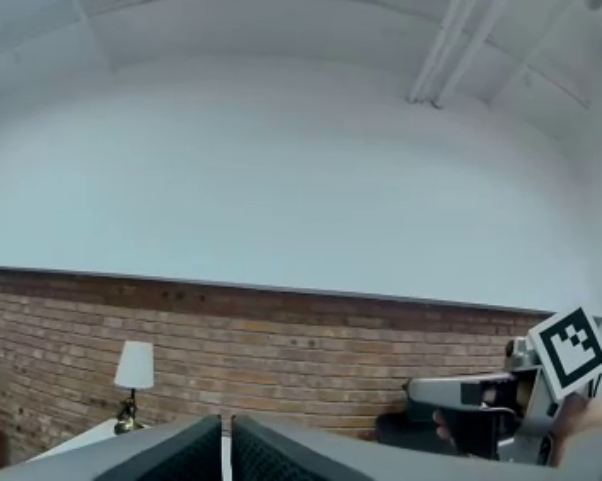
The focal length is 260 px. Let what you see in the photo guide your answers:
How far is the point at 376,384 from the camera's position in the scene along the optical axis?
113.2 centimetres

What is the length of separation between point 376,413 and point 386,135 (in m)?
1.493

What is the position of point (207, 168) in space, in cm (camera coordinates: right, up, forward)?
(-45.4, 38.2, 124.9)

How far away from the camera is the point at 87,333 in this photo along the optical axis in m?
0.913

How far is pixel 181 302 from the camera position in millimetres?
1090

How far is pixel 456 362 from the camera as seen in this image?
1264mm

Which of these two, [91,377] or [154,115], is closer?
[91,377]

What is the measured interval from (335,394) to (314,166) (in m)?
1.113

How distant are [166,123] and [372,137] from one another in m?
1.182

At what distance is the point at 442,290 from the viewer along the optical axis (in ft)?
4.082

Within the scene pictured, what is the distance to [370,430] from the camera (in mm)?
1040

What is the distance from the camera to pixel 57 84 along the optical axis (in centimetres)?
138.2

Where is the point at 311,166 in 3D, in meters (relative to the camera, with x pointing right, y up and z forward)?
(0.059, 0.380, 1.366)

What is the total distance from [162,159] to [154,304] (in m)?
0.771

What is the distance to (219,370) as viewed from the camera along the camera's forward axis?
1.004 m

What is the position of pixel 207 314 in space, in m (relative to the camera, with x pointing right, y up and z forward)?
(-0.423, -0.340, 1.095)

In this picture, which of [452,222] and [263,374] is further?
[452,222]

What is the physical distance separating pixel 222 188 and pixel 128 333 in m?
0.849

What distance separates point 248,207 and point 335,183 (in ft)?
1.499

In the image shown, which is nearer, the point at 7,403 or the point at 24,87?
the point at 7,403

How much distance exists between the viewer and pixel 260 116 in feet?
4.765
